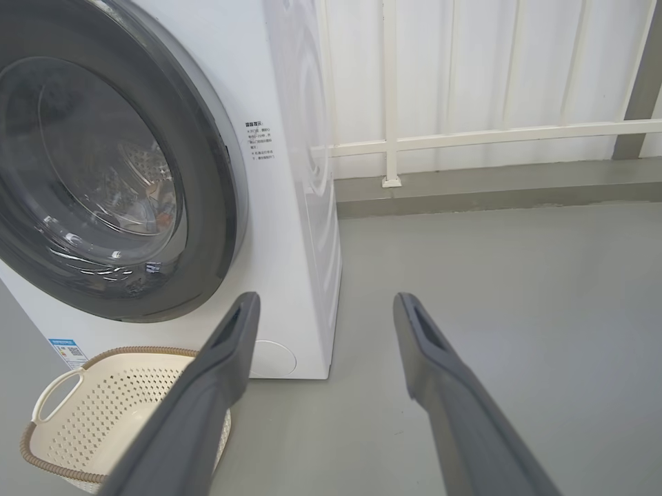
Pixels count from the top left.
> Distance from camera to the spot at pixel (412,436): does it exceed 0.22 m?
yes
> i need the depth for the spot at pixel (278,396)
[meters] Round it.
0.62 m
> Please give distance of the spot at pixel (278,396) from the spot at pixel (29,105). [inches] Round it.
24 in
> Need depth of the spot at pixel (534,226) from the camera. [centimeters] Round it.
107 cm
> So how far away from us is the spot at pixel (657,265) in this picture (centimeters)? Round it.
83 cm
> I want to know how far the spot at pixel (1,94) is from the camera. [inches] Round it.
16 in
